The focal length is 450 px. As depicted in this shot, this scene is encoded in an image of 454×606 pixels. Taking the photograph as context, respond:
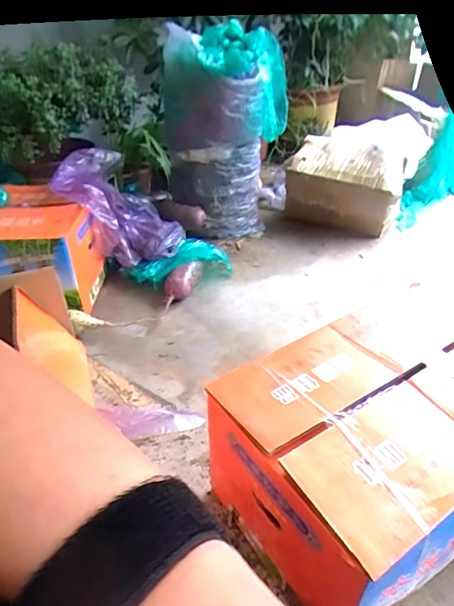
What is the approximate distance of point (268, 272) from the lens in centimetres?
126.4

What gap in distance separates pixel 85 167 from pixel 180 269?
0.34 metres

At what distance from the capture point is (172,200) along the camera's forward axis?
143.7 cm

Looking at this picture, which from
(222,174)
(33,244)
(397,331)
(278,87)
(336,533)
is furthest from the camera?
(222,174)

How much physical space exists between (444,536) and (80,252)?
0.96 metres

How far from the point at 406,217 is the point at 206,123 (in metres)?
0.70

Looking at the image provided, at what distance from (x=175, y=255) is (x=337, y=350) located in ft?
2.17

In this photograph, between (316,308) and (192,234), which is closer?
(316,308)

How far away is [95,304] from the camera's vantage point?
48.88 inches

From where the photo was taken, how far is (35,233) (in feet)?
3.55

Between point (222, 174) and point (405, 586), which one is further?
point (222, 174)

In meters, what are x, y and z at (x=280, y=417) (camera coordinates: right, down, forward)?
(0.064, 0.138, 0.542)

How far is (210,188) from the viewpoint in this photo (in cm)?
125.6

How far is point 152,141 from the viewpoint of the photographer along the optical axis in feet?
4.49

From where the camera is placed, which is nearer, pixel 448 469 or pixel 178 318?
pixel 448 469

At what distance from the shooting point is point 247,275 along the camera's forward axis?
1.24 metres

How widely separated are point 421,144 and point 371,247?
0.32 m

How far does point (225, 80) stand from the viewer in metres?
1.05

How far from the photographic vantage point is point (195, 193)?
1.32 metres

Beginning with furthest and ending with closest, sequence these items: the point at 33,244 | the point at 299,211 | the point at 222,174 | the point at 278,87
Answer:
the point at 299,211, the point at 222,174, the point at 278,87, the point at 33,244

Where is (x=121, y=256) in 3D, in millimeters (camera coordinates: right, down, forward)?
(-292, -128, 1254)

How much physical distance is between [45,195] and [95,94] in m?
0.31

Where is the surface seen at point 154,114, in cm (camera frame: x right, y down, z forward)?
(-25.1, -65.7, 157.0)
